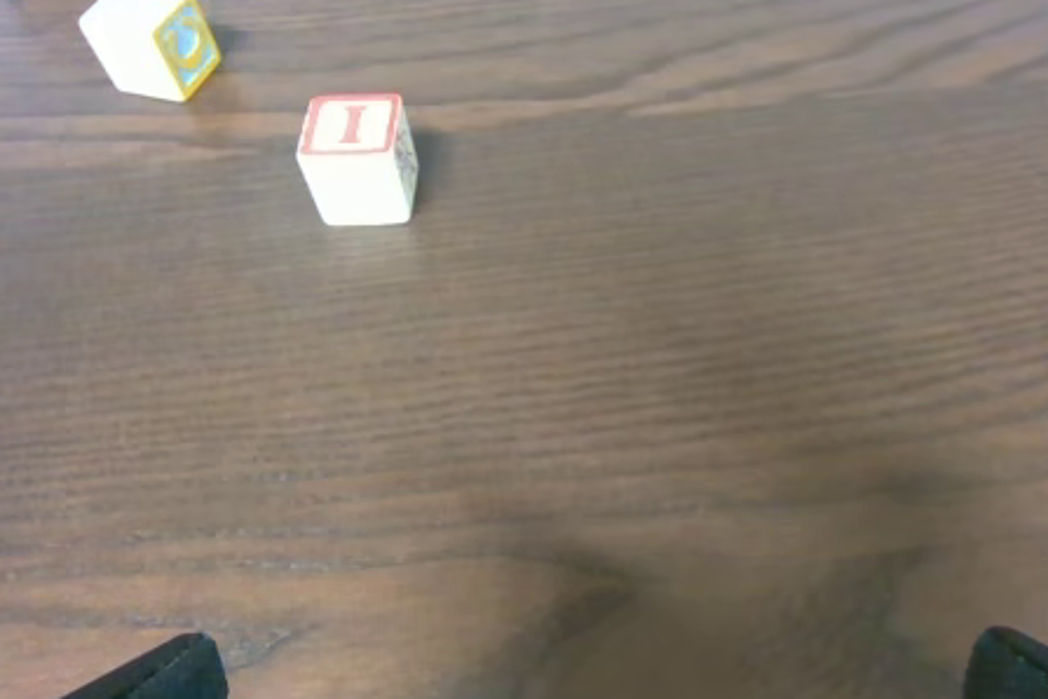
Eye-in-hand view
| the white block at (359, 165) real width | 37 millimeters |
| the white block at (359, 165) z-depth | 237 millimeters |
